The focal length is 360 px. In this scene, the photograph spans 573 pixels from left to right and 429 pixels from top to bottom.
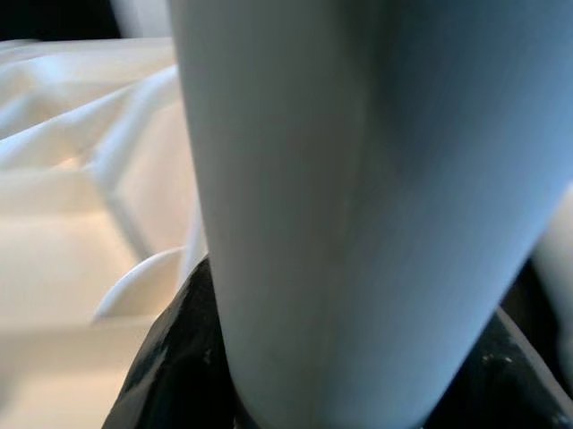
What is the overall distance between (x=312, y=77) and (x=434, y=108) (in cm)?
1.5

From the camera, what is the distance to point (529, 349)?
0.061 metres

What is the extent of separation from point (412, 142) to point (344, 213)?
0.012 m

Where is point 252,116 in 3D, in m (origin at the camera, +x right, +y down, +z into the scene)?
(-0.004, -0.012, 0.047)

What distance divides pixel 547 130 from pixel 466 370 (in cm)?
3.9

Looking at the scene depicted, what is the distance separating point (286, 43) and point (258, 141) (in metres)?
0.012

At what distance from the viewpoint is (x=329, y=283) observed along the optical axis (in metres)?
0.053

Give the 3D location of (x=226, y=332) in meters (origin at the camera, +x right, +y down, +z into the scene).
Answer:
(-0.010, 0.020, 0.060)

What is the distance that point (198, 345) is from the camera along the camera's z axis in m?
0.058

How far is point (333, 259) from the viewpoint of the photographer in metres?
0.051

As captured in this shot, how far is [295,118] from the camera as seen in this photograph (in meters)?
0.045

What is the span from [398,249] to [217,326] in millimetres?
32

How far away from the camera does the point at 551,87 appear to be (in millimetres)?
42

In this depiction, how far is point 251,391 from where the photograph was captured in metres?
0.059

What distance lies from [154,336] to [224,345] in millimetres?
12

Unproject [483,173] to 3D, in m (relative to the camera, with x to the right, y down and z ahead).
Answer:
(0.025, -0.005, 0.046)

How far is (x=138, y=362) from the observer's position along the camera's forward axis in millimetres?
59

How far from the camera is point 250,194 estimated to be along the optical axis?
5.2 centimetres
